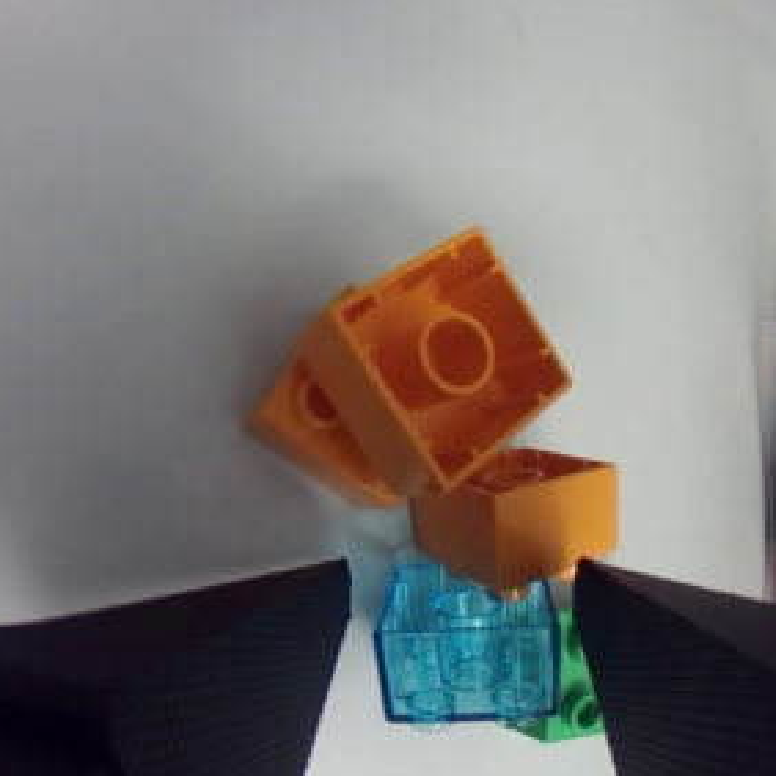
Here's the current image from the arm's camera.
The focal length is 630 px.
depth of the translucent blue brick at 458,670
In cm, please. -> 11.4 cm
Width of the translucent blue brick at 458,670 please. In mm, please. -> 36 mm
